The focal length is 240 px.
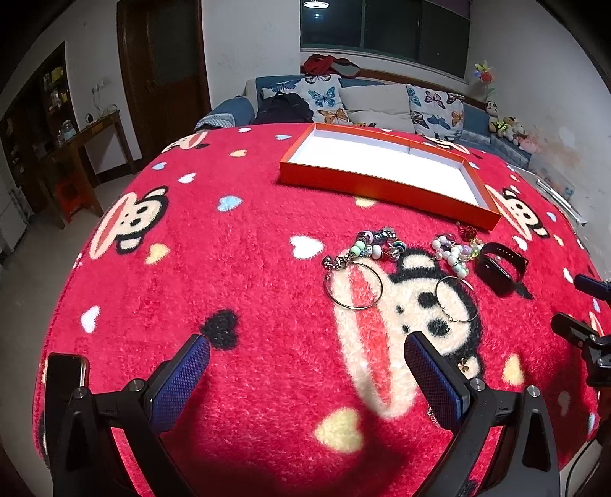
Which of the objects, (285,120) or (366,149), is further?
(285,120)

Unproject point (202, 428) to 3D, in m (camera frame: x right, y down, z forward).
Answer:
(-0.068, 0.107, 0.116)

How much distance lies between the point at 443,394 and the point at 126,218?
38.1cm

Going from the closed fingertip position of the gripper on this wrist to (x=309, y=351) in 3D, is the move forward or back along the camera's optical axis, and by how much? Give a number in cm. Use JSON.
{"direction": "forward", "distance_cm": 2.6}

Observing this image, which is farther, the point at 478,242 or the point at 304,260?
the point at 478,242

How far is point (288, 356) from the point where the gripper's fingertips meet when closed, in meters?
0.038

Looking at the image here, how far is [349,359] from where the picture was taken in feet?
0.500

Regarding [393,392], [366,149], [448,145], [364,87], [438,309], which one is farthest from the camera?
[364,87]

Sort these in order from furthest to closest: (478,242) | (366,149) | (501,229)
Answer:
(366,149) → (501,229) → (478,242)

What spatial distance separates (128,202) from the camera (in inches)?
11.36

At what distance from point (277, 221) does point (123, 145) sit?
264.9 cm

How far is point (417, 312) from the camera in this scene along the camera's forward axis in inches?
6.87

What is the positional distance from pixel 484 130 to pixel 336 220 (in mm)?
2542

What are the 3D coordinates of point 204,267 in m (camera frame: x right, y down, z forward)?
(-0.094, 0.002, 0.203)

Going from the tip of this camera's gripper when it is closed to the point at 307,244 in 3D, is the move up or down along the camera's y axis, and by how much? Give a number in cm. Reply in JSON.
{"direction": "up", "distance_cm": 5.5}

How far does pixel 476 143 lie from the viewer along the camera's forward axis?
1579mm

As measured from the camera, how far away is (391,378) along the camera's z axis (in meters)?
0.141

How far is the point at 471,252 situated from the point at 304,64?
2054 millimetres

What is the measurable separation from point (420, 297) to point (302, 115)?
56.83 inches

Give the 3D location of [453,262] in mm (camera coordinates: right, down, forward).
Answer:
(144, -3, 198)

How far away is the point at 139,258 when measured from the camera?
8.34 inches

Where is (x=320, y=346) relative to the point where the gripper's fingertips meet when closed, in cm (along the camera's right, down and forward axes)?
(1.0, 2.2, 2.8)

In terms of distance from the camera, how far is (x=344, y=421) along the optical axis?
4.89 inches

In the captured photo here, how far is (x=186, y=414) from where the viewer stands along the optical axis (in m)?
0.121

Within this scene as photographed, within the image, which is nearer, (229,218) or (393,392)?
(393,392)

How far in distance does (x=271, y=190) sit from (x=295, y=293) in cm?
15.6

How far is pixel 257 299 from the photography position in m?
0.183
